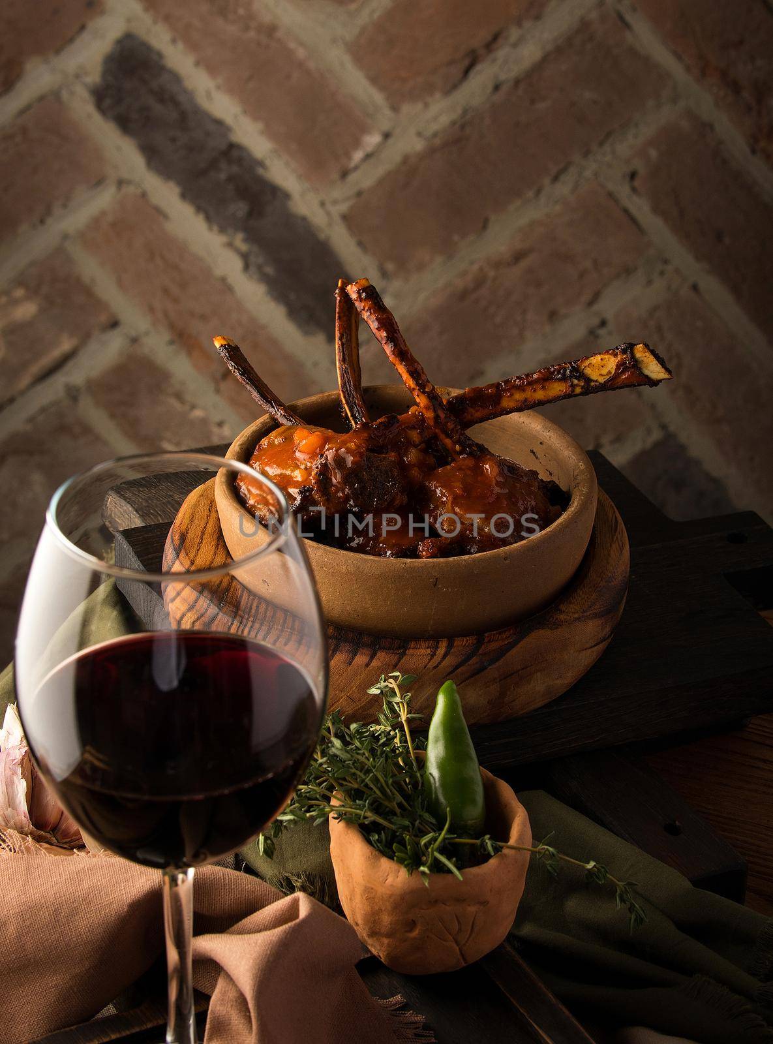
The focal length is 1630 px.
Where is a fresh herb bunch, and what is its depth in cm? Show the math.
Position in the image: (398, 800)
Edges: (314, 753), (642, 922)
Span in the image = √((642 - 314)² + (922 - 753)²) = 369 px
True span ≈ 12.2 cm
Depth = focal length × true span / span in the image = 1630 × 12.2 / 369 = 53.9 cm
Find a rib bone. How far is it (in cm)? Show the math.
Position in the image: (561, 383)
Edges: (449, 410), (661, 360)
Span in the image = √((661 - 449)² + (410 - 360)²) = 218 px
True span ≈ 9.2 cm
Depth = focal length × true span / span in the image = 1630 × 9.2 / 218 = 68.8 cm
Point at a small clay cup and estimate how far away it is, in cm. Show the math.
Position in the image: (439, 904)
Edges: (349, 921), (527, 864)
Span in the image = √((527 - 349)² + (921 - 864)²) = 187 px
True span ≈ 6.0 cm
Depth = focal length × true span / span in the image = 1630 × 6.0 / 187 = 52.3 cm
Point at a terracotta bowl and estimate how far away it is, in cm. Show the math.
Position in the image: (440, 579)
Edges: (224, 536), (588, 539)
Span in the image = √((588 - 224)² + (539 - 536)²) = 364 px
True span ≈ 14.0 cm
Depth = focal length × true span / span in the image = 1630 × 14.0 / 364 = 62.7 cm
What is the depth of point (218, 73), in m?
1.028
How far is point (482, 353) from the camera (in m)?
1.118
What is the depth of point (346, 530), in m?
0.644
